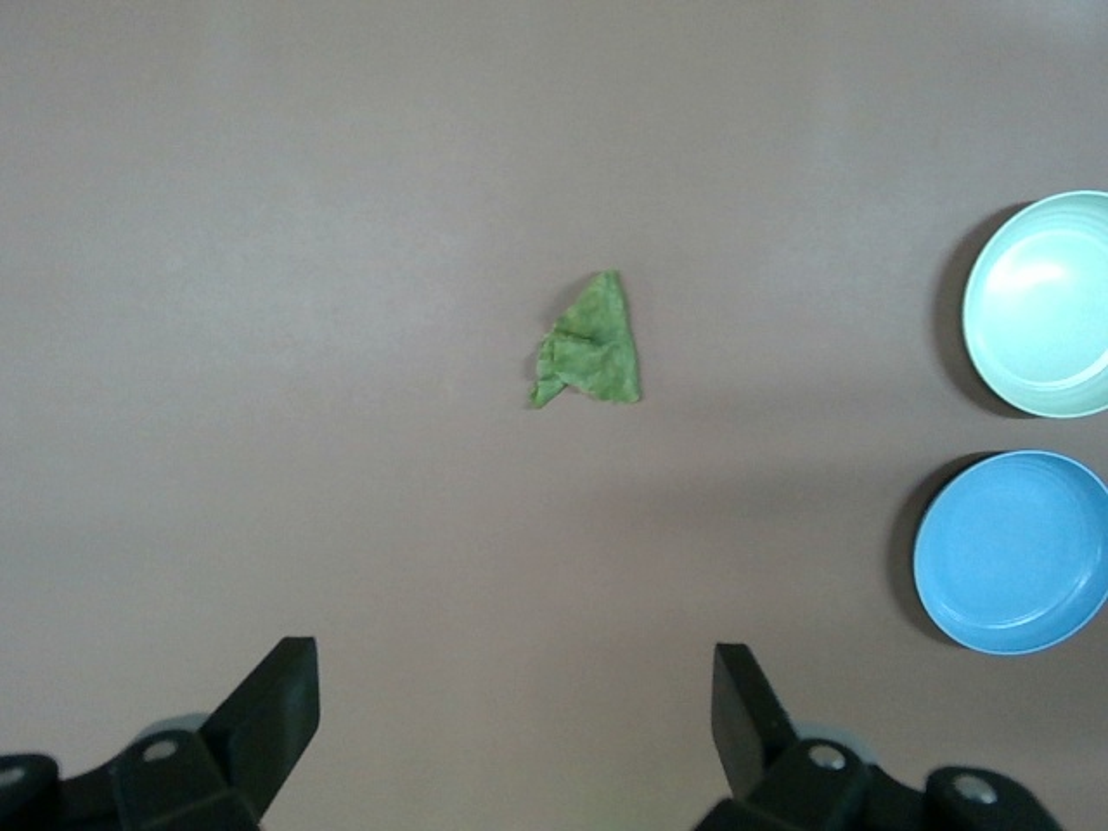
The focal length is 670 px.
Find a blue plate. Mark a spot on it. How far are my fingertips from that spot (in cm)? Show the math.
Where the fingertips would meet: pixel (517, 676), depth ≈ 16.4 cm
Blue plate: pixel (1013, 535), depth ≈ 63.7 cm
Ahead = object depth − fingertip depth = 63.7 − 16.4 = 47.3 cm
Right of the fingertips ≈ 44.5 cm
Down from the fingertips ≈ 4.6 cm
Total distance = √(ahead² + right² + down²) = √(47.3² + 44.5² + 4.6²) = 65.1 cm
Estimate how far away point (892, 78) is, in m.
0.583
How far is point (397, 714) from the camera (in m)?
0.644
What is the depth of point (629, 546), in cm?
63.0
